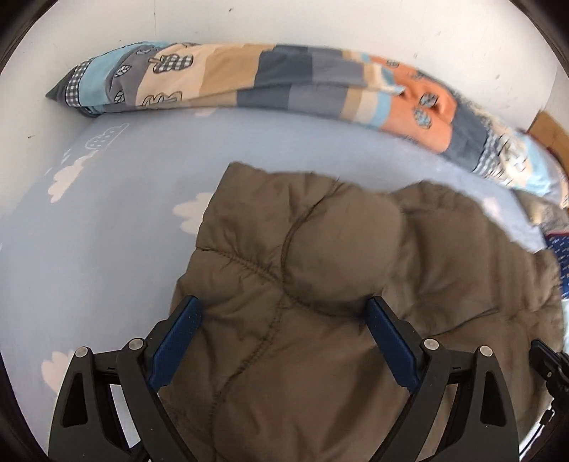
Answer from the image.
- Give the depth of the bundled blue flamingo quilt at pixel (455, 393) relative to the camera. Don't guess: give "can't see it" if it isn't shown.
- can't see it
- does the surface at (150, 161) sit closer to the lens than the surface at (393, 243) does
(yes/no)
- no
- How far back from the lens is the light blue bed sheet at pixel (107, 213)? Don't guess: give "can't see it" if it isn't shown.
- Its depth is about 9.2 inches.
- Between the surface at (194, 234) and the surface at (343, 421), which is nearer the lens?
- The surface at (343, 421) is closest.
